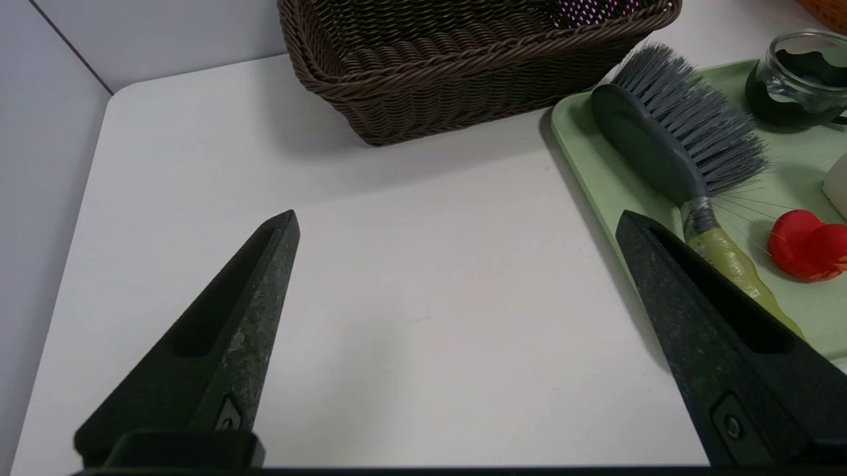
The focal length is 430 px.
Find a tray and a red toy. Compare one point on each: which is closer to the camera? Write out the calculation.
Tray: at (582, 152), depth ≈ 36.8 cm
Red toy: at (804, 245), depth ≈ 28.6 cm
Depths: 28.6 < 36.8
Answer: red toy
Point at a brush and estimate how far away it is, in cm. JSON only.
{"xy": [675, 145], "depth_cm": 30.8}
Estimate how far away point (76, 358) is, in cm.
30.8
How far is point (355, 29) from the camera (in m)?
0.438
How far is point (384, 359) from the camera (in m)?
0.291
